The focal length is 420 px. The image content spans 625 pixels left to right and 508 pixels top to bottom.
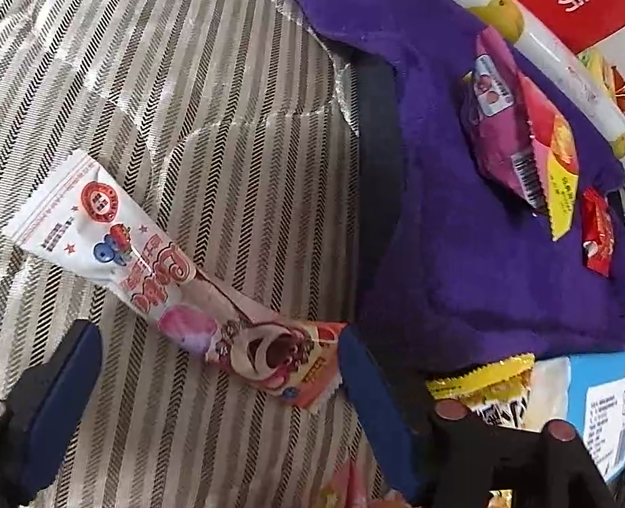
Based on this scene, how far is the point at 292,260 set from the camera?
0.163 m

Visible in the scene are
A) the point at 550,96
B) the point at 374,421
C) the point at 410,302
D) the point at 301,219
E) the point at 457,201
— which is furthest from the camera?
the point at 550,96

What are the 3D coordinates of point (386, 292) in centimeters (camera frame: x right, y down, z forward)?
(2.5, 1.3, 13.7)

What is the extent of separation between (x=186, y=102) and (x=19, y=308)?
101 millimetres

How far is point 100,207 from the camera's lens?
11.5cm

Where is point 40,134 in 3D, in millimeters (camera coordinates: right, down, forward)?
(-95, -42, 119)

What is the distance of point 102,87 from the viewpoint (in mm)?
136

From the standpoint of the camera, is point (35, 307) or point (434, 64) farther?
point (434, 64)

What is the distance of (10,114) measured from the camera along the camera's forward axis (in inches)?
4.48

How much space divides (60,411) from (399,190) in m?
0.130

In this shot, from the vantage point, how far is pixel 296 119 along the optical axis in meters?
0.179

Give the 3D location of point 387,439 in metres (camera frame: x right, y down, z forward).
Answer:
(0.018, 0.041, 0.085)

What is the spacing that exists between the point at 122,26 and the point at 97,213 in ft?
0.300

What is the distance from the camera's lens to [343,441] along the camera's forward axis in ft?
0.520

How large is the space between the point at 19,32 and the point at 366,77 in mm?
163

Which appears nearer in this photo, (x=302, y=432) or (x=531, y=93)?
(x=302, y=432)

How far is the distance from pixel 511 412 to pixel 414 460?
113 mm

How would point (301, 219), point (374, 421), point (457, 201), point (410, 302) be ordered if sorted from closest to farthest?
point (374, 421), point (410, 302), point (301, 219), point (457, 201)

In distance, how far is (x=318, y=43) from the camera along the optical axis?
0.656 feet

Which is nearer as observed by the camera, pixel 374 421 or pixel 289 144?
pixel 374 421

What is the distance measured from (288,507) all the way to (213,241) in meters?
0.108

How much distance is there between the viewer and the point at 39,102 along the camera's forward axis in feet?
0.396

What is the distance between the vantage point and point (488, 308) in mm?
212
